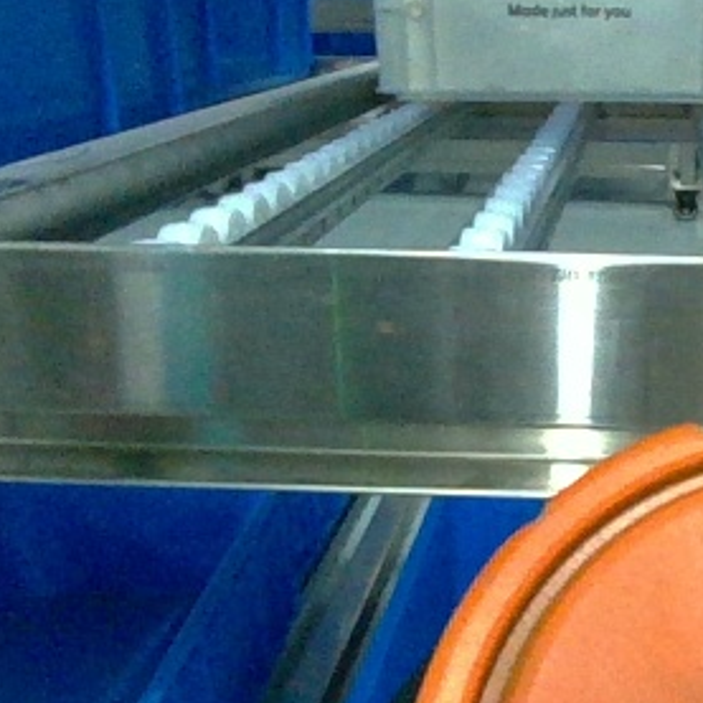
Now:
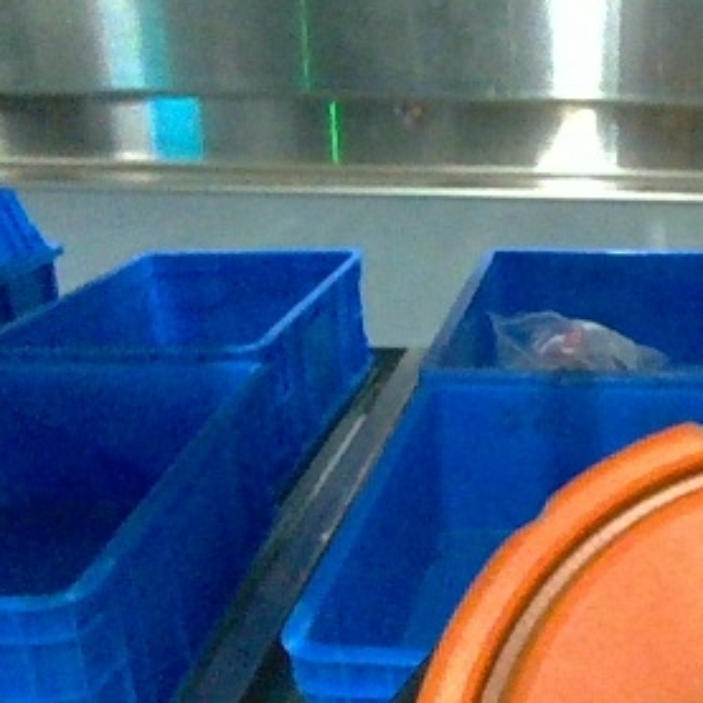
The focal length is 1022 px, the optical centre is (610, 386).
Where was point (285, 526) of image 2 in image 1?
[309, 613]
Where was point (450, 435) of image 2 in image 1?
[464, 535]
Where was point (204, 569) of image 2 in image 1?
[237, 674]
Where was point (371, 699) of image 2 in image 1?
out of view
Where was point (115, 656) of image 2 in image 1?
out of view
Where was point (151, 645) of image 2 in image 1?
out of view
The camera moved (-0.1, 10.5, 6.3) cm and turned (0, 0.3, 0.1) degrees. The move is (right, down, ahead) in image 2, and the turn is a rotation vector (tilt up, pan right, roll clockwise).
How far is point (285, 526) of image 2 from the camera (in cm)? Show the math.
Same point in image 1: (309, 613)
Lens distortion: small
Without the rotation = (309, 613) rotated by (0, -0.3, -0.1) degrees = (304, 614)
Disparity in y = 614 - 526 = 88 px
Pixels from centre = 614 - 386 = 228 px
Depth = (focal length * move down - pixels from centre * move ahead) / disparity = (1022 * 10.5 - 228 * 6.3) / 88 = (10731 - 1436.4) / 88 = 9294.6 / 88 = 105.6 cm
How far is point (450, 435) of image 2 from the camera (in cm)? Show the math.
Same point in image 1: (464, 535)
Lens distortion: small
Without the rotation = (464, 535) rotated by (0, -0.3, -0.1) degrees = (459, 535)
Disparity in y = 535 - 435 = 100 px
Pixels from centre = 535 - 386 = 149 px
Depth = (focal length * move down - pixels from centre * move ahead) / disparity = (1022 * 10.5 - 149 * 6.3) / 100 = (10731 - 938.7) / 100 = 9792.3 / 100 = 97.9 cm
